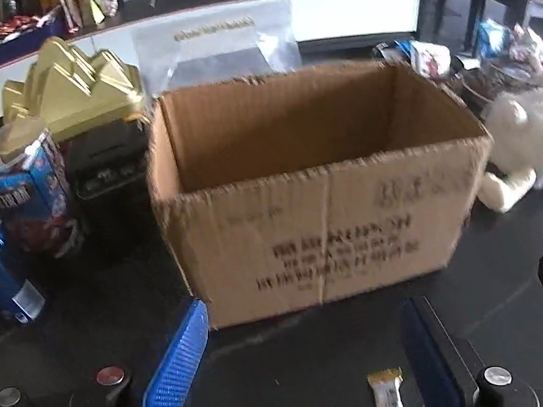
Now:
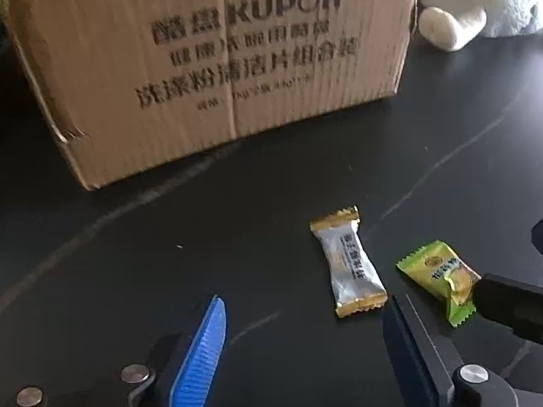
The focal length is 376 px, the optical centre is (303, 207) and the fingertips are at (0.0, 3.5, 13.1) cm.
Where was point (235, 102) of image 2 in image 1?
[325, 285]
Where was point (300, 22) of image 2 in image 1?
[378, 237]
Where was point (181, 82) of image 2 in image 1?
[289, 276]
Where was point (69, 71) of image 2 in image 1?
[210, 271]
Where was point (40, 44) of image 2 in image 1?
[190, 253]
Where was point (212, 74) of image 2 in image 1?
[311, 271]
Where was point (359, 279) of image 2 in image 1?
out of view
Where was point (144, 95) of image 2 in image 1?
[261, 283]
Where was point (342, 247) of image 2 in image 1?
[387, 397]
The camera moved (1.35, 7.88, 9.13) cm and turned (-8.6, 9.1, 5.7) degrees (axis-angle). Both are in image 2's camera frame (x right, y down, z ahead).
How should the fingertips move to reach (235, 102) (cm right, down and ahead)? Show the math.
Same point in image 1: (325, 285)
Lens distortion: small
With the camera's turn undone = (325, 285) rotated by (8.6, -9.1, -5.7) degrees = (270, 228)
Shift in y = 228 - 102 = 126 px
Pixels from centre = 228 - 207 = 21 px
Depth = (focal length * move down - pixels from centre * move ahead) / shift = (376 * 7.88 - 21 * 9.13) / 126 = (2962.88 - 191.73) / 126 = 2771.15 / 126 = 22.0 cm
Right of the camera: about -4.1 cm
Down from the camera: about -6.3 cm
From the fingertips = (right, down, depth) - fingertips = (-4.1, -6.3, 22.0) - (0.0, 3.5, 13.1) = (-4.1, -9.8, 8.9) cm
Between the fingers? no
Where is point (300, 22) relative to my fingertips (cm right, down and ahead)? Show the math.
Same point in image 1: (378, 237)
Lens distortion: too large to triangulate
Depth by eye: about 18.7 cm
Right of the camera: about -0.2 cm
Down from the camera: about -10.1 cm
From the fingertips = (right, down, depth) - fingertips = (-0.2, -10.1, 18.7) - (0.0, 3.5, 13.1) = (-0.2, -13.6, 5.6) cm
Between the fingers? no
